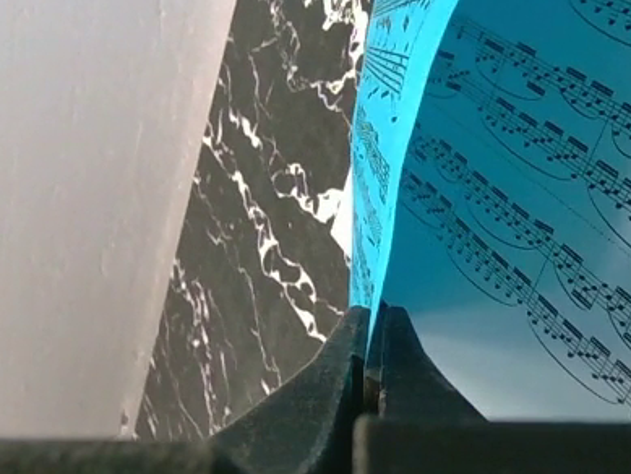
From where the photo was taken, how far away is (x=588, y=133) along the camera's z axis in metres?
0.198

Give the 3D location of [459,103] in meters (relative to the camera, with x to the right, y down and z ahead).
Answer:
(0.053, -0.049, 0.252)

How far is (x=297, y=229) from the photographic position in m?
0.373

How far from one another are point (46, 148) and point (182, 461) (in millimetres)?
504

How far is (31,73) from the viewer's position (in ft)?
1.535

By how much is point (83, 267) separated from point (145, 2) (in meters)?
0.221

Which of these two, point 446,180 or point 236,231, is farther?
point 236,231

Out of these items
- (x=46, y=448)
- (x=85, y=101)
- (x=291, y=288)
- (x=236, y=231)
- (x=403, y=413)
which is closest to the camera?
(x=46, y=448)

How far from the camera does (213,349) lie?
49.1cm

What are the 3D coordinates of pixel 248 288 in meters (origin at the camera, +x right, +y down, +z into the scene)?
(-0.038, 0.031, 0.431)

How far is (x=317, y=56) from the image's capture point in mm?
352

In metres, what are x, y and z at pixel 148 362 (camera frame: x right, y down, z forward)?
(-0.143, 0.110, 0.638)

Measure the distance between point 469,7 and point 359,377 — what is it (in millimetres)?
183

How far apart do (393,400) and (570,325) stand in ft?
0.430

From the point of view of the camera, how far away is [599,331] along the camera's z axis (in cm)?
19.4

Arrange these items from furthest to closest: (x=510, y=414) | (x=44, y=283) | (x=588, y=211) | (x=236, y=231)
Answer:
(x=44, y=283) → (x=236, y=231) → (x=510, y=414) → (x=588, y=211)

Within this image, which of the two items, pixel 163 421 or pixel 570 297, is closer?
pixel 570 297

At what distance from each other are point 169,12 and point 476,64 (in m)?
0.279

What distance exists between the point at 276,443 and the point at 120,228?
0.505 m

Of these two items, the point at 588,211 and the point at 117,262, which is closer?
the point at 588,211

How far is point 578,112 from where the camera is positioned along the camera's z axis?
0.202 meters

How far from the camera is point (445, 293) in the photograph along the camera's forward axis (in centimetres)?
25.9

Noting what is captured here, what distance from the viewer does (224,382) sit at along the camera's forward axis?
470 millimetres
